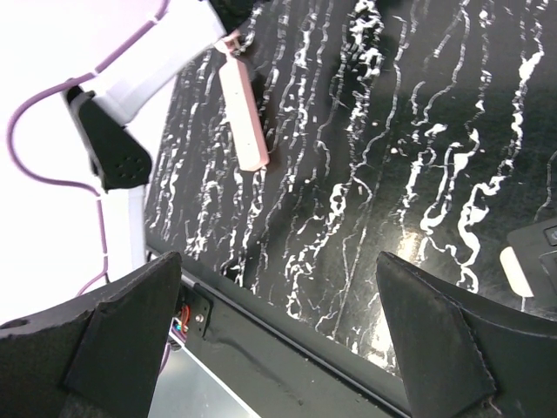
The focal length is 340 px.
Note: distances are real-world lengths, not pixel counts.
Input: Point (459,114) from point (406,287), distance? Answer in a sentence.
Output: It's about 0.336 m.
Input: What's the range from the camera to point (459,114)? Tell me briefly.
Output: 0.377 m or so.
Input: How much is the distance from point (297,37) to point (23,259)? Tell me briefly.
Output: ~0.729 m
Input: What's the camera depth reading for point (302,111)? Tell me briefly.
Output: Roughly 0.533 m from the viewpoint.
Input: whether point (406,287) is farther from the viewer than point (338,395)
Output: no
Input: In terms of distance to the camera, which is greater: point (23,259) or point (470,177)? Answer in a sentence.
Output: Point (23,259) is the farther one.
